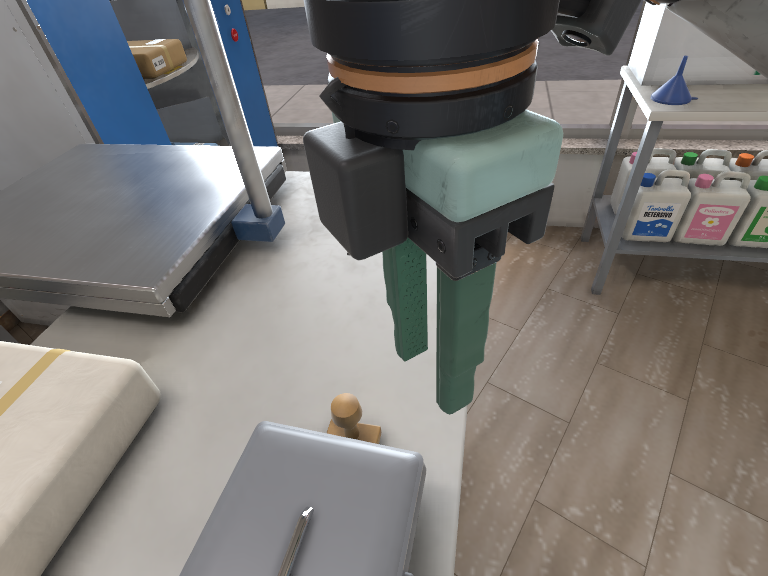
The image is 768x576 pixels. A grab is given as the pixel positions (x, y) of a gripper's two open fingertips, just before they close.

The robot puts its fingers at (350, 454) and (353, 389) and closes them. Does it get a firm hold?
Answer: Yes

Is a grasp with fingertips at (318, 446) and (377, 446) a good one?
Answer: No

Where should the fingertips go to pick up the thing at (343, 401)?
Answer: [[323, 428], [372, 413]]

